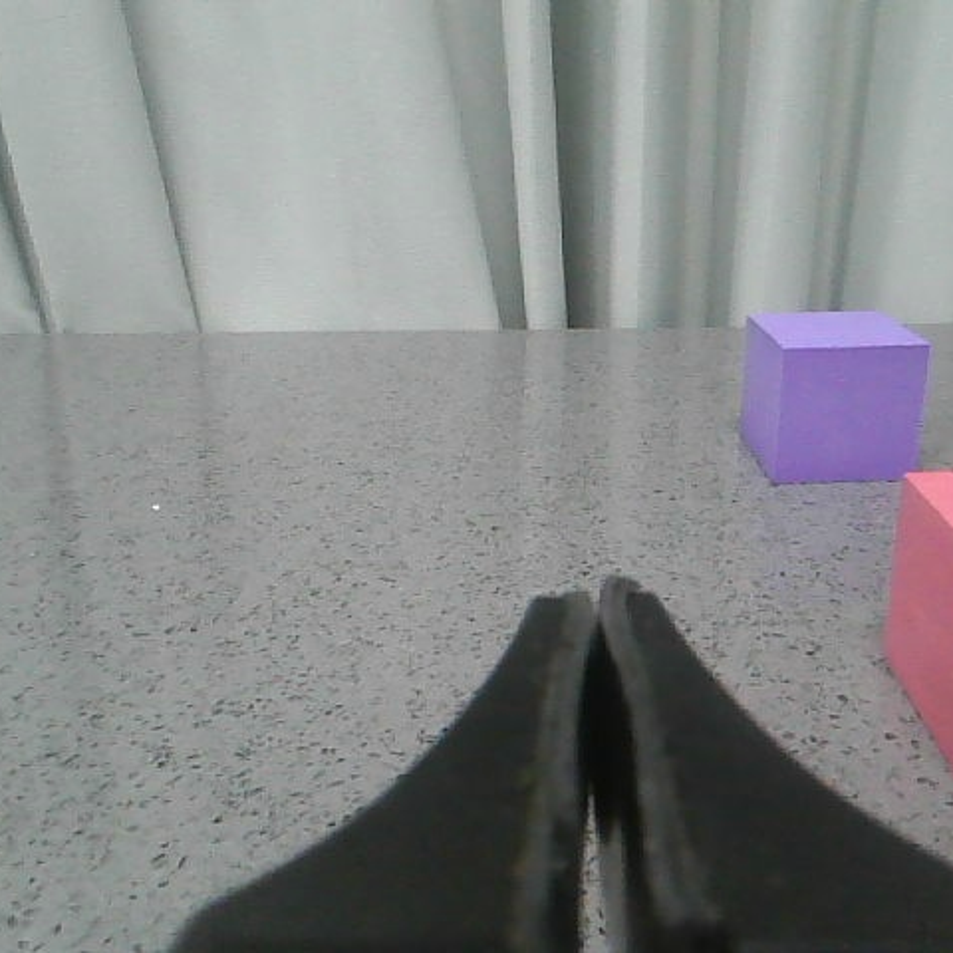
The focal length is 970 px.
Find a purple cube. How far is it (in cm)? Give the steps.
Position in the image: (834, 378)
Edges: (743, 397), (924, 397)
Span in pixels = 924 - 743 = 181 px
True span ≈ 8.0 cm
Distance from the camera = focal length * true span / span in pixels = 970 * 8.0 / 181 = 42.9 cm
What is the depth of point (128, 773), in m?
0.243
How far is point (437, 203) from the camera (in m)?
0.631
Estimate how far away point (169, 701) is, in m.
0.271
